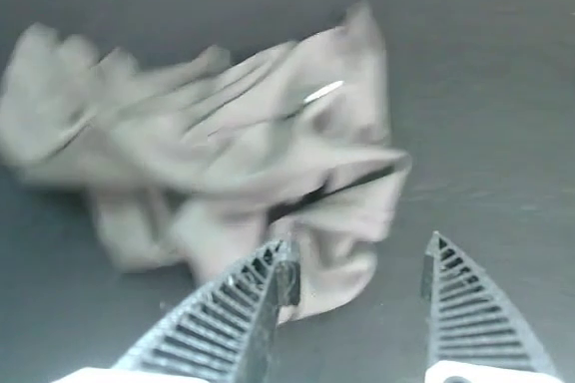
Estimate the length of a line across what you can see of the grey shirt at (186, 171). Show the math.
Actual size: about 23.4 cm
Edge pixels: (29, 181), (407, 157)
Size in pixels = sqrt((407 - 29)^2 + (181 - 157)^2) = 379 px
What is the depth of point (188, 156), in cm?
25.3
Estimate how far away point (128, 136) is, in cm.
25.1
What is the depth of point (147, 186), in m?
0.263
